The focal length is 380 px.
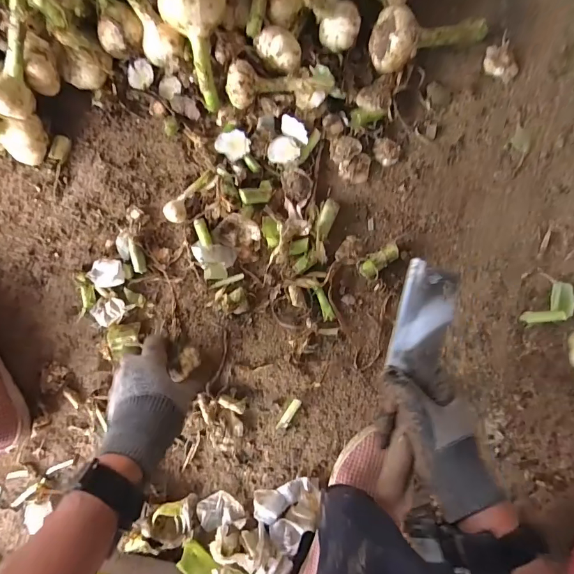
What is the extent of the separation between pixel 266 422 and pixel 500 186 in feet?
1.314

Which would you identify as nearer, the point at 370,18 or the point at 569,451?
the point at 370,18

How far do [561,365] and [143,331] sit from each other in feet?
1.664

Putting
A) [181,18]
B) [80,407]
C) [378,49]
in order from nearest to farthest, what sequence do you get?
[181,18], [378,49], [80,407]

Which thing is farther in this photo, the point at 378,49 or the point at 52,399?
the point at 52,399

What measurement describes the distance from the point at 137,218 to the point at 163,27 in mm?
207

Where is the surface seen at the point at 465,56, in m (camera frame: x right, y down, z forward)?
(0.209, -0.272, 0.460)

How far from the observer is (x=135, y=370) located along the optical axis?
382mm

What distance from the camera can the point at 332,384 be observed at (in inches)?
18.59

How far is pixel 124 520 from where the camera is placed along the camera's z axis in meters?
0.311

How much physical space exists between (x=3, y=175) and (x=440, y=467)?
58.4cm

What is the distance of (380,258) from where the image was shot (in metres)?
0.452

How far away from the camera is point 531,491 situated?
1.560 ft

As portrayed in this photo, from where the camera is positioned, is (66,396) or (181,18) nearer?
(181,18)

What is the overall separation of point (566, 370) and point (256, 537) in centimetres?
42.1

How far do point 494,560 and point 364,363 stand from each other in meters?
0.214

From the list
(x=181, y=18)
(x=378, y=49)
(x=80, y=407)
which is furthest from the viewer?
(x=80, y=407)

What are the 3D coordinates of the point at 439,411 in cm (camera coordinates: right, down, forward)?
(13.7, 11.2, 35.0)

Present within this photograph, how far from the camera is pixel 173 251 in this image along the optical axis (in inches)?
18.33

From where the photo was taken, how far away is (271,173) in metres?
0.459

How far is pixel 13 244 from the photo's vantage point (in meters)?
0.466

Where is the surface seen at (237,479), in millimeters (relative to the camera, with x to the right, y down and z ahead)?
(-62, 239, 472)

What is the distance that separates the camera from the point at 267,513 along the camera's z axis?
455mm
